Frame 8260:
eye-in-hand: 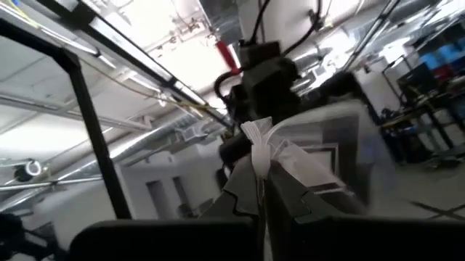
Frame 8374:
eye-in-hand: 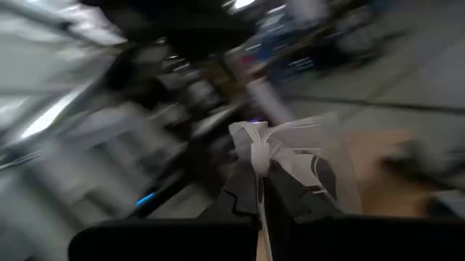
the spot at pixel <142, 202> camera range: 1.02 metres
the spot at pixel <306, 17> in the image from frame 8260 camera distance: 3.83 metres
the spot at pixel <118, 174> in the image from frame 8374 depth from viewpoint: 4.32 metres
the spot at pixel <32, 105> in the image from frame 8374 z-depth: 3.56 metres
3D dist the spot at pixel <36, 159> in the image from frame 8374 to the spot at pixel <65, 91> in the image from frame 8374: 1.22 metres
